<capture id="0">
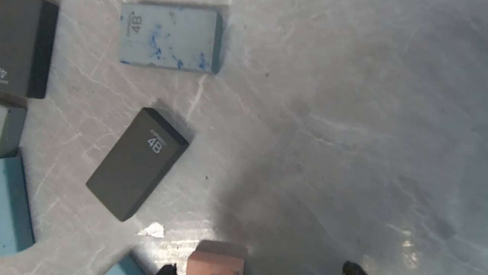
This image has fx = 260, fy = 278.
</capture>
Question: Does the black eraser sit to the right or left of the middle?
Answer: Left

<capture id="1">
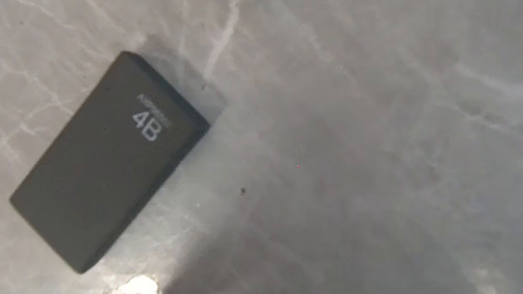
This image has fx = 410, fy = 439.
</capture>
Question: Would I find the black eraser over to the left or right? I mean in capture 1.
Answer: Left

